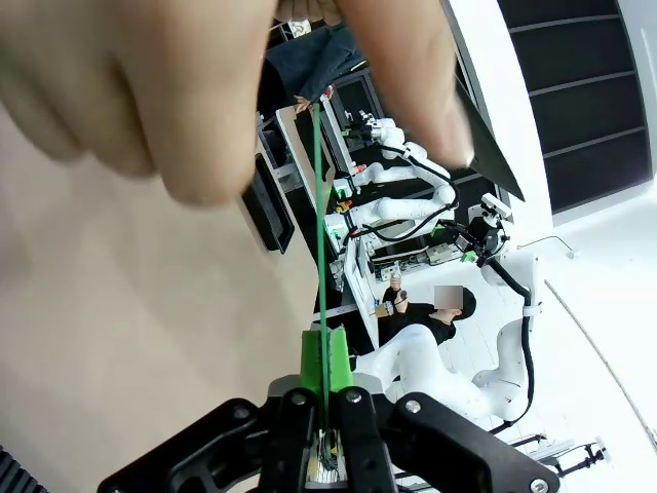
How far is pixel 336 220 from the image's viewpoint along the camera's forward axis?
202.0cm

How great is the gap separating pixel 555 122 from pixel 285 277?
453.0cm

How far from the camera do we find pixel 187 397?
357mm

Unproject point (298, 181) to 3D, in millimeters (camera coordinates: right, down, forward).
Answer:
(-166, -394, 2047)

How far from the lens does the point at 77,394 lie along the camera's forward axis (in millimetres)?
228

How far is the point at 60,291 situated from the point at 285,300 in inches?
19.78

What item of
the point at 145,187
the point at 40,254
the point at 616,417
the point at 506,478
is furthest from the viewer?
the point at 616,417

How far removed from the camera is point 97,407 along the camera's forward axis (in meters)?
0.241

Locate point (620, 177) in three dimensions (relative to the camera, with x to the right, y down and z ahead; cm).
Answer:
(398.0, -101.9, 388.6)

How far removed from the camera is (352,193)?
8.556 feet

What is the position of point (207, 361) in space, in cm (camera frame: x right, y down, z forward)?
(-14.4, 13.0, 41.8)

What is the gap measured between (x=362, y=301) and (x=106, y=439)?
1.986m

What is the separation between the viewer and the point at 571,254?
369.8 centimetres

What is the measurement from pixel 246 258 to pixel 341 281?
145.6 cm

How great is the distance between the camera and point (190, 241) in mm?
464

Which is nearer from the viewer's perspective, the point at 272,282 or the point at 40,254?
the point at 40,254

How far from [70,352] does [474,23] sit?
185.68 inches

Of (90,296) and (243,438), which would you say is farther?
(90,296)

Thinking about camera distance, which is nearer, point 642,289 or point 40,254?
point 40,254

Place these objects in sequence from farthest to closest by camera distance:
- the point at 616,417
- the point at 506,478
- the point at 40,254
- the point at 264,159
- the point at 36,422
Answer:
1. the point at 616,417
2. the point at 264,159
3. the point at 40,254
4. the point at 36,422
5. the point at 506,478

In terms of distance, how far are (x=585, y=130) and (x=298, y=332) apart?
4811 mm

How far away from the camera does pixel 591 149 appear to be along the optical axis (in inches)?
151.09

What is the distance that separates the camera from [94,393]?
24.6cm
